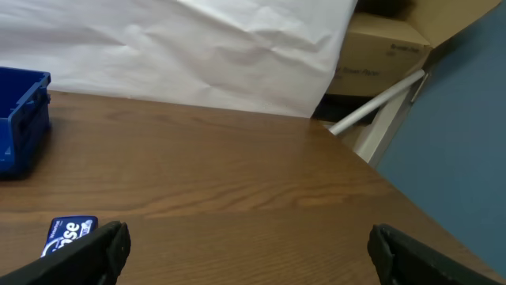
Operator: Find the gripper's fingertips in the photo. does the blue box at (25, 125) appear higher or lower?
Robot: Higher.
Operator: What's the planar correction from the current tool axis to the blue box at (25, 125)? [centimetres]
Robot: Left by 28 centimetres, down by 5 centimetres.
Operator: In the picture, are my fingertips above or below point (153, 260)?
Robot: Above.
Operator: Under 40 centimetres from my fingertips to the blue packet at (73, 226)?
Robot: Yes.
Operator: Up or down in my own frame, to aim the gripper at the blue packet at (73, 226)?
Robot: Down.
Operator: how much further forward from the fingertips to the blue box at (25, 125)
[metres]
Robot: ~0.21 metres.
